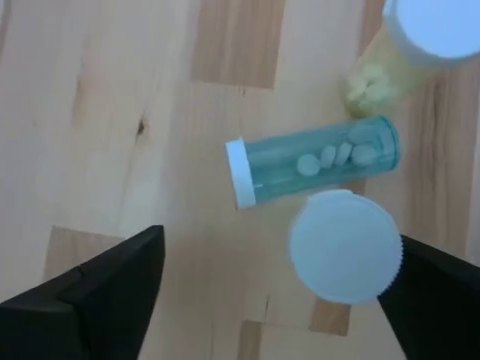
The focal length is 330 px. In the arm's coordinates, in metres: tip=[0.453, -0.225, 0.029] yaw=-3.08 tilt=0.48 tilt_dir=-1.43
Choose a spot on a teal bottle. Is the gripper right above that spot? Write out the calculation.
Teal bottle: pixel (316, 171)
Going straight down, the gripper lands at: (260, 236)
Gap right in the picture ~ 0.022 m
Gap up in the picture ~ 0.026 m
Picture right, in the arm's axes = (cos(yaw), sin(yaw)) = (cos(-3.08), sin(-3.08)) = (-0.998, -0.062)
Picture up, in the arm's axes = (-sin(yaw), cos(yaw)) = (0.062, -0.998)
Move = gap right * picture right + gap up * picture up = 0.022 * (-0.998, -0.062) + 0.026 * (0.062, -0.998) = (-0.020, -0.027) m
Target = tip + move = (0.453, -0.225) + (-0.020, -0.027) = (0.433, -0.252) m
Length of the move = sqrt((-0.020)**2 + (-0.027)**2) = 0.034 m
Lined up (within 0.02 m)? 0.034 >= 0.02, so no
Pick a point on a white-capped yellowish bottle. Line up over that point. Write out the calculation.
White-capped yellowish bottle: pixel (346, 248)
Going straight down, the gripper lands at: (260, 236)
Gap right in the picture ~ 0.016 m
Gap up in the picture ~ 0.000 m
Picture right, in the arm's axes = (cos(yaw), sin(yaw)) = (cos(-3.08), sin(-3.08)) = (-0.998, -0.062)
Picture up, in the arm's axes = (-sin(yaw), cos(yaw)) = (0.062, -0.998)
Move = gap right * picture right + gap up * picture up = 0.016 * (-0.998, -0.062) + 0.000 * (0.062, -0.998) = (-0.016, -0.001) m
Target = tip + move = (0.453, -0.225) + (-0.016, -0.001) = (0.437, -0.226) m
Length of the move = sqrt((-0.016)**2 + (-0.001)**2) = 0.016 m
Already lined up (within 0.02 m)? 0.016 < 0.02, so yes
